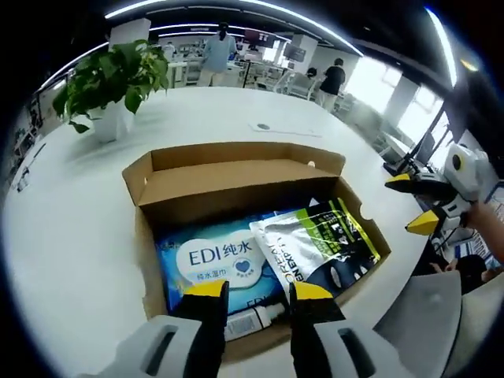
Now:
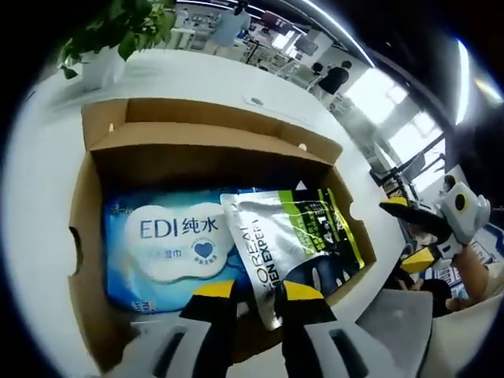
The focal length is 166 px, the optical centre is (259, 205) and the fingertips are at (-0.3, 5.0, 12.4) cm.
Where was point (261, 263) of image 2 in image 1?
[288, 269]
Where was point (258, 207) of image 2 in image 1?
[280, 227]
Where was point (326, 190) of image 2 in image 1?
[336, 199]
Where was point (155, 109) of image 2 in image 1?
[176, 156]
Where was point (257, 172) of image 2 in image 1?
[275, 197]
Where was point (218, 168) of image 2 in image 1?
[243, 200]
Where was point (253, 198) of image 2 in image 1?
[276, 221]
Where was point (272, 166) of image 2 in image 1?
[286, 190]
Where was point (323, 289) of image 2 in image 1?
[342, 284]
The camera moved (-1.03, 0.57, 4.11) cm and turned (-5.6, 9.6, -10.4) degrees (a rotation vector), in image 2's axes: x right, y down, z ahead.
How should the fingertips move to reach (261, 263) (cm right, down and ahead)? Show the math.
Match in image 1: (288, 269)
Lens distortion: small
With the camera's turn undone = (288, 269) rotated by (5.6, -9.6, 10.4) degrees = (250, 252)
Parallax in x = 250 − 261 = -11 px
Pixels from centre = 250 − 259 = -9 px
Depth = (focal length × move right − pixels from centre × move ahead) ÷ parallax = (166 × (-1.03) − (-9) × 4.11) ÷ (-11) = (-170.98 − (-36.99)) ÷ (-11) = -133.99 ÷ (-11) = 12.2 cm
Right of the camera = (x − centre x) × depth ÷ focal length = (261 − 259) × 12.2 ÷ 166 = 0.1 cm
Down from the camera = (y − centre y) × depth ÷ focal length = (263 − 205) × 12.2 ÷ 166 = 4.3 cm
From the fingertips = (right, down, depth) − fingertips = (0.1, 4.3, 12.2) − (-0.3, 5.0, 12.4) = (0.4, -0.7, -0.2) cm
Between the fingers? yes
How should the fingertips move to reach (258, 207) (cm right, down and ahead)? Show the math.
Match in image 1: (280, 227)
Lens distortion: small
With the camera's turn undone = (280, 227) rotated by (5.6, -9.6, 10.4) degrees = (249, 211)
Parallax in x = 249 − 258 = -9 px, too small to triangulate
Depth by eye ≈ 15.2 cm
Right of the camera = (x − centre x) × depth ÷ focal length = (258 − 259) × 15.2 ÷ 166 = -0.1 cm
Down from the camera = (y − centre y) × depth ÷ focal length = (207 − 205) × 15.2 ÷ 166 = 0.2 cm
From the fingertips = (right, down, depth) − fingertips = (-0.1, 0.2, 15.2) − (-0.3, 5.0, 12.4) = (0.2, -4.8, 2.8) cm
Between the fingers? no
